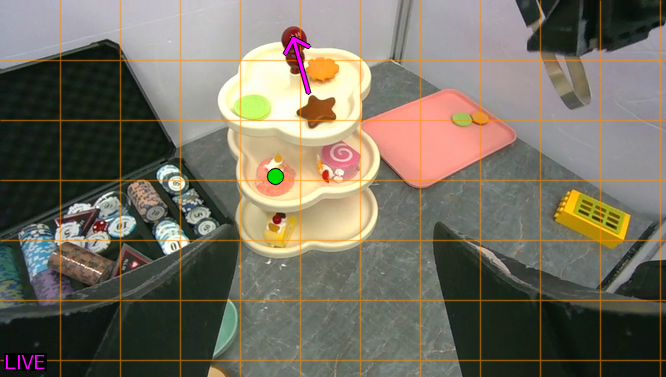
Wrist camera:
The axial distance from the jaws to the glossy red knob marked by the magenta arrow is 0.292 metres.
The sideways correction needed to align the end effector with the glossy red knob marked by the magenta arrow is 0.046 metres left.
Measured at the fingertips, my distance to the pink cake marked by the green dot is 0.334 metres.
